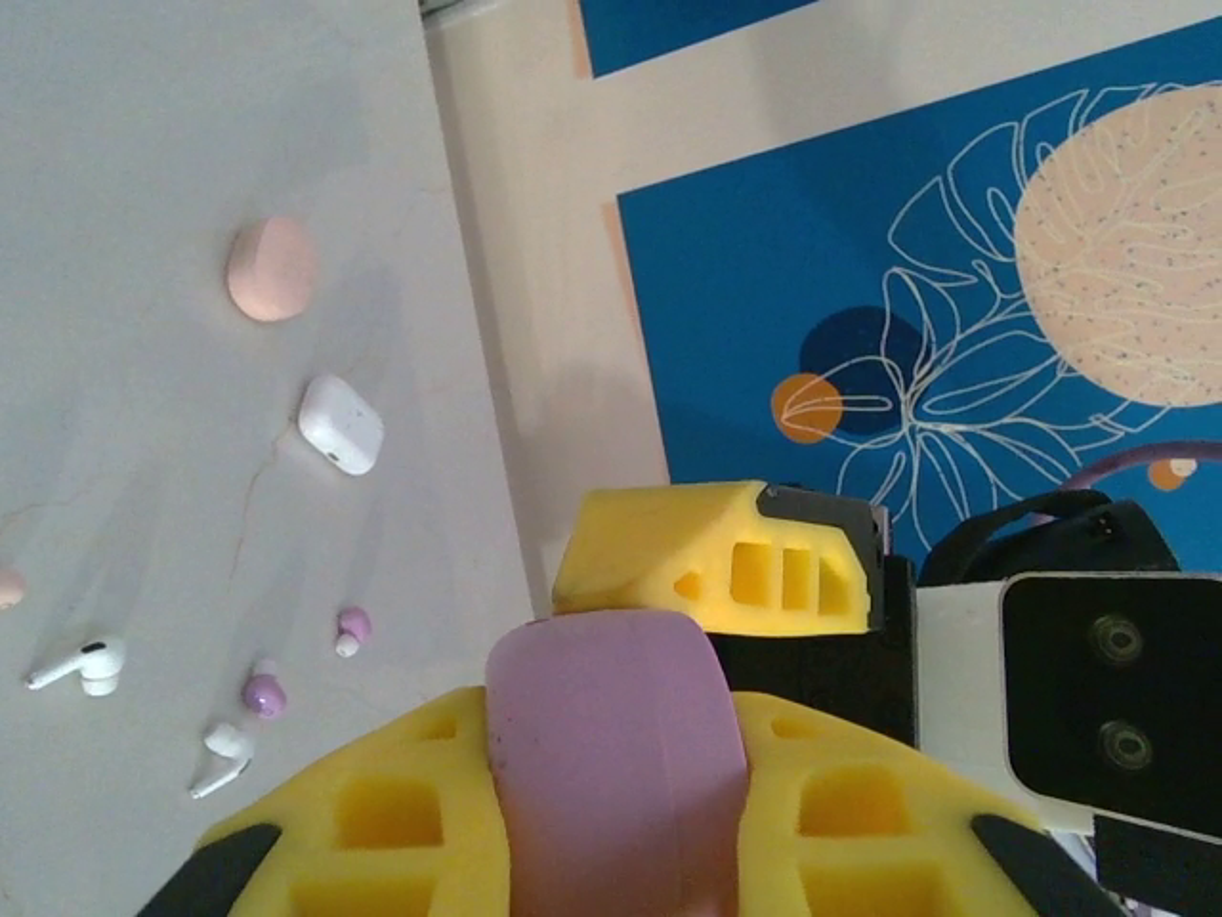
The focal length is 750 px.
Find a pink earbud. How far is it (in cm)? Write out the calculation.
Position in the image: (354, 621)
Edges: (354, 606), (354, 654)
Apparent size = 654 - 606 = 48 px
Real size ~ 2.7 cm
Distance from the camera = focal length * real size / apparent size = 750 * 2.7 / 48 = 42.2 cm
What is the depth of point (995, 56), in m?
0.604
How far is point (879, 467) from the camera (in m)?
0.651
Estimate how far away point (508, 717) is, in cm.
7.4
